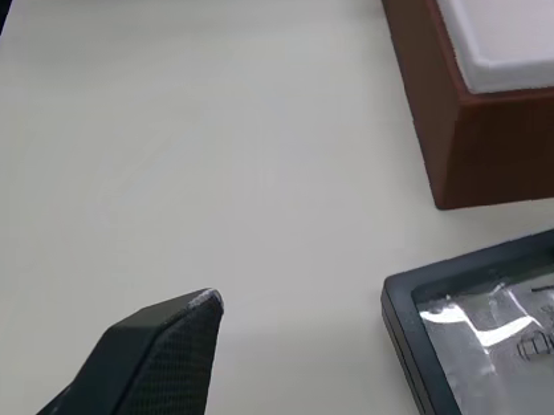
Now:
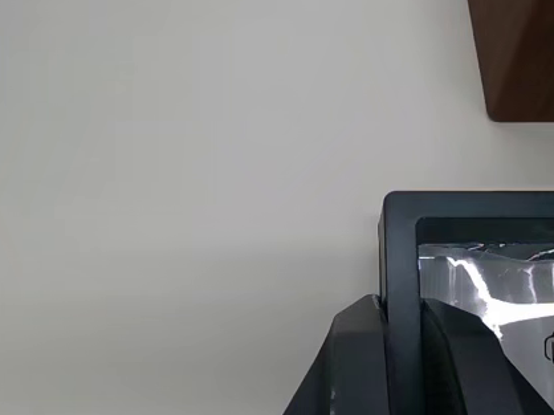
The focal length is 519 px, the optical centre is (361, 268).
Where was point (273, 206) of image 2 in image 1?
[292, 293]
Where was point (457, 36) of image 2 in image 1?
[408, 148]
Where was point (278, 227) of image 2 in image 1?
[298, 308]
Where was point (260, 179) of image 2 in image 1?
[279, 274]
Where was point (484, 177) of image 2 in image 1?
[439, 252]
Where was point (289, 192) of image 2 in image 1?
[302, 281]
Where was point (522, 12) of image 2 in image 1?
[446, 144]
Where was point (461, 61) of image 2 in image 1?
[413, 167]
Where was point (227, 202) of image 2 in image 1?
[258, 294]
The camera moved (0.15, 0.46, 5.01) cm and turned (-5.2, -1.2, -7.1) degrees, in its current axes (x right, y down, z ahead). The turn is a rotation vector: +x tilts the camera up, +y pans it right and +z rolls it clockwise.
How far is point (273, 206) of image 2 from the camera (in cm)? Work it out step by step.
In image 1: (292, 293)
Lens distortion: small
With the camera's turn undone = (292, 293) rotated by (5.2, 1.2, 7.1) degrees = (303, 238)
Disparity in y = 238 - 206 = 32 px
Pixels from centre = 238 - 268 = -30 px
Depth = (focal length * move down - pixels from centre * move ahead) / disparity = (519 * 0.46 - (-30) * 5.01) / 32 = (238.74 - (-150.3)) / 32 = 389.04 / 32 = 12.2 cm
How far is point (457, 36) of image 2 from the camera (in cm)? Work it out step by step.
In image 1: (408, 148)
Lens distortion: small
With the camera's turn undone = (408, 148) rotated by (5.2, 1.2, 7.1) degrees = (438, 105)
Disparity in y = 105 - 36 = 69 px
Pixels from centre = 105 - 268 = -163 px
Depth = (focal length * move down - pixels from centre * move ahead) / disparity = (519 * 0.46 - (-163) * 5.01) / 69 = (238.74 - (-816.63)) / 69 = 1055.37 / 69 = 15.3 cm
